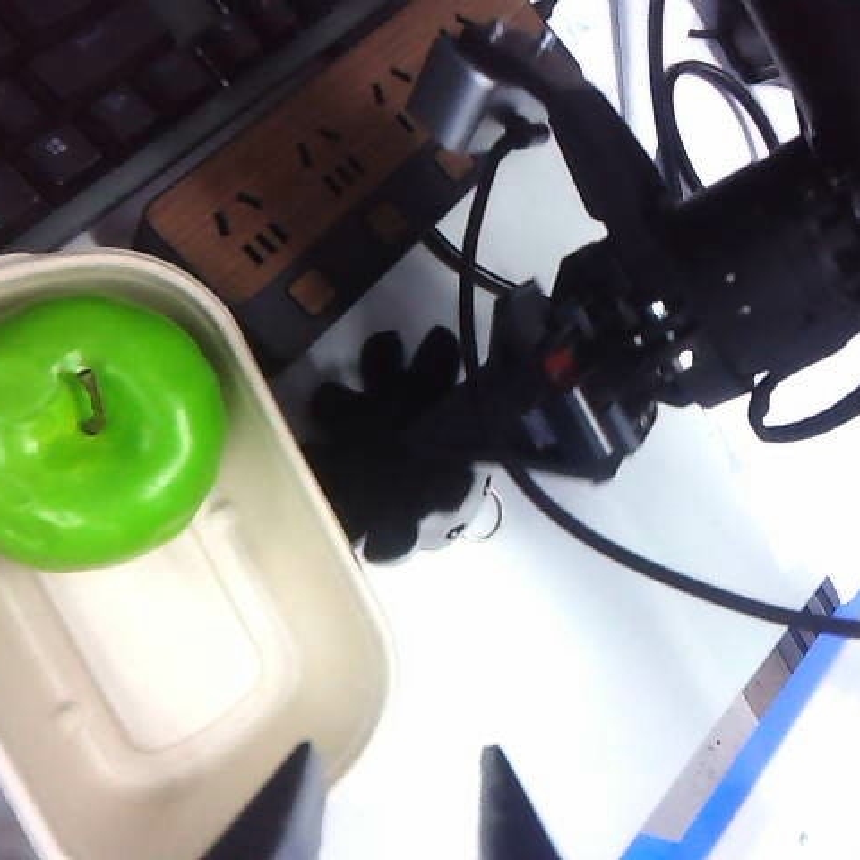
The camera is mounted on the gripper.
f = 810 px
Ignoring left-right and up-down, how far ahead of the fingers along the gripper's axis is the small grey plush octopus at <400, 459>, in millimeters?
183
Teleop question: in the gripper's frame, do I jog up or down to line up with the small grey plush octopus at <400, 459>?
down
